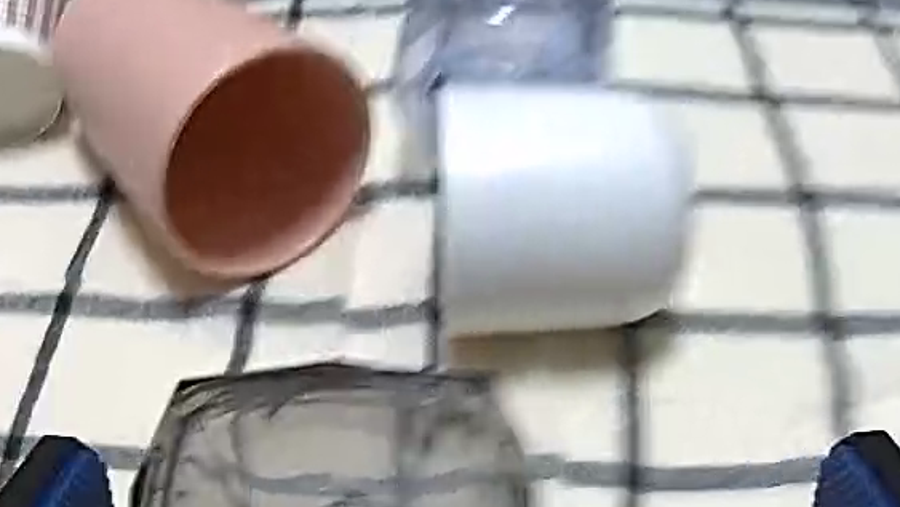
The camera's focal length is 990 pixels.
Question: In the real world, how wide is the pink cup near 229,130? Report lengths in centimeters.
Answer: The estimated width of the pink cup near 229,130 is 6.8 centimeters.

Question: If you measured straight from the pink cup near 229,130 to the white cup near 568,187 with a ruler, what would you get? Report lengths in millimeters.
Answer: The Euclidean distance from the pink cup near 229,130 to the white cup near 568,187 measures 128 millimeters.

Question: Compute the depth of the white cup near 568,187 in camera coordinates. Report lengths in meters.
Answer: From where the picture was taken, the white cup near 568,187 is about 0.245 meters away.

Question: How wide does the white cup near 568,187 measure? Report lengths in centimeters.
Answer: The white cup near 568,187 is roughly 6.6 centimeters across.

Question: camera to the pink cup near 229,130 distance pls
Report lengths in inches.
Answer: The distance between the lens and the pink cup near 229,130 is 12.5 inches.

